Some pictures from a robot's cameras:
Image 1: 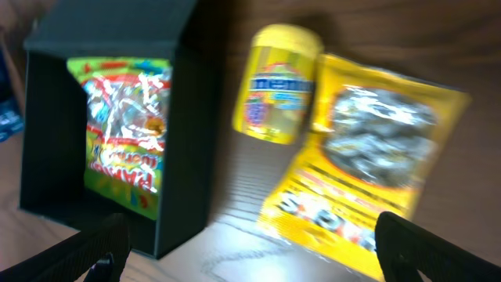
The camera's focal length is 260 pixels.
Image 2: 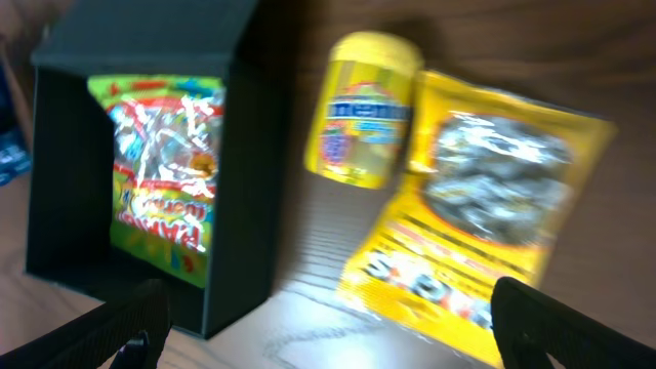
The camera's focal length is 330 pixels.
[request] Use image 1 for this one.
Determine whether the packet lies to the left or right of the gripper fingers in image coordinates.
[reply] Left
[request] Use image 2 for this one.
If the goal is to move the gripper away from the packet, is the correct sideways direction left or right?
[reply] Right
